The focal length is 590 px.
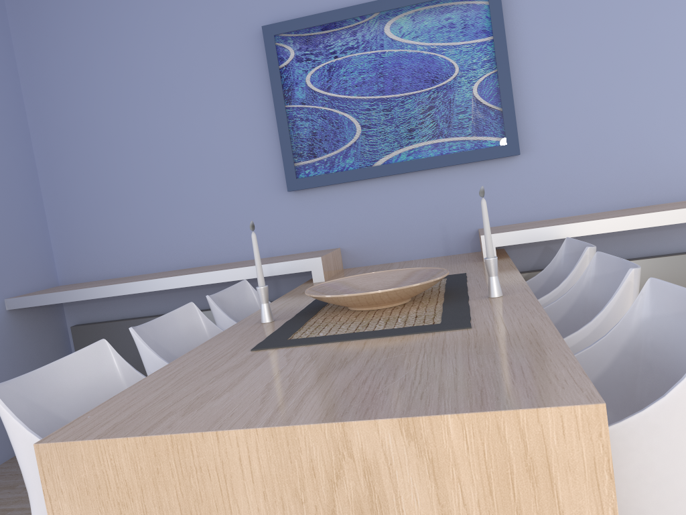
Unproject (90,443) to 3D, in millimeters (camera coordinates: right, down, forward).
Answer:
(-459, 338, 1081)

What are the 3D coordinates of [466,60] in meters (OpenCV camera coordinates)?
(0.63, -1.00, 3.03)

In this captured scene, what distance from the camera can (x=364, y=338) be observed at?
60.9 inches

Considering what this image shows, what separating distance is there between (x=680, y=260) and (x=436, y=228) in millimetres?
1206

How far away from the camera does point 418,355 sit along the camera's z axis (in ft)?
4.33

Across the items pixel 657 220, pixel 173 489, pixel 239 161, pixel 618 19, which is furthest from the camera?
pixel 239 161

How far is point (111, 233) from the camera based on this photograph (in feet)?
11.9

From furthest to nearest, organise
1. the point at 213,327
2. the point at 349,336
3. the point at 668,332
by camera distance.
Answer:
the point at 213,327 → the point at 349,336 → the point at 668,332

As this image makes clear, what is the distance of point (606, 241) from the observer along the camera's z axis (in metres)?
3.06

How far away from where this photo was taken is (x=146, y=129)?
11.5 feet

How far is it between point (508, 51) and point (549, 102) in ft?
1.10

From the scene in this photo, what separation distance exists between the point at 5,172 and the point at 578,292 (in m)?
3.14

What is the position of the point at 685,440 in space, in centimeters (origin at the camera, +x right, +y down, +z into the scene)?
(59, 32, 103)

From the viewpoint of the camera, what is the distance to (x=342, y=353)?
1440 mm

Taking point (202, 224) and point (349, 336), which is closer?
point (349, 336)

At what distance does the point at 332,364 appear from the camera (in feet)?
4.42

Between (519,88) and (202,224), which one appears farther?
(202,224)

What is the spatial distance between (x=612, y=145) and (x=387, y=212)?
3.92 ft

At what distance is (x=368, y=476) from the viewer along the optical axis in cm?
98

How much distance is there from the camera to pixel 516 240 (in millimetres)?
2706

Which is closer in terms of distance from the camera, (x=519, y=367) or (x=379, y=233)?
(x=519, y=367)

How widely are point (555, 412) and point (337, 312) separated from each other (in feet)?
3.74

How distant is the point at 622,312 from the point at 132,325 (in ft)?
9.31
